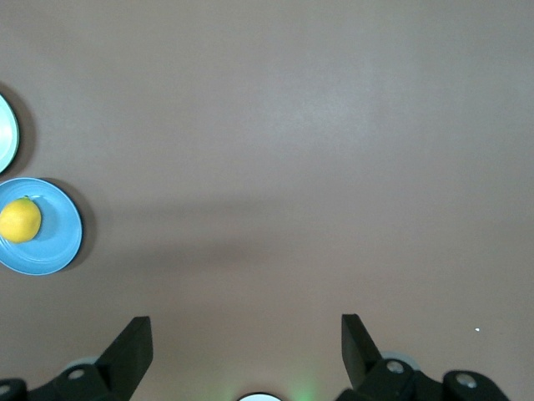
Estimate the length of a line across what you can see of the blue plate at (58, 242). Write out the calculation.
Actual size ≈ 19.4 cm
Edge pixels: (41, 180), (41, 273)
Apparent size = 273 - 180 = 93 px
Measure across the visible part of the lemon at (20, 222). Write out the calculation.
Actual size ≈ 8.5 cm
Edge pixels: (20, 198), (20, 242)
Apparent size = 242 - 198 = 44 px
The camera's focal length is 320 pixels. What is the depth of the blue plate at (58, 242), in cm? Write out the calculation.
Depth = focal length * actual size / apparent size = 320 * 19.4 / 93 = 66.8 cm
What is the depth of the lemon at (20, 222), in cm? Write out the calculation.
Depth = focal length * actual size / apparent size = 320 * 8.5 / 44 = 61.8 cm
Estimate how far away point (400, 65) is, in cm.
59.5
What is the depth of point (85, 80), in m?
0.609
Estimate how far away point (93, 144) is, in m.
0.630
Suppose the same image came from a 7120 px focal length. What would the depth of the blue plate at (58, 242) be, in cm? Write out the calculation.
Depth = focal length * actual size / apparent size = 7120 * 19.4 / 93 = 1485.2 cm
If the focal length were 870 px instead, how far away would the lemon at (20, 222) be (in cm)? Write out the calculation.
Depth = focal length * actual size / apparent size = 870 * 8.5 / 44 = 168.1 cm
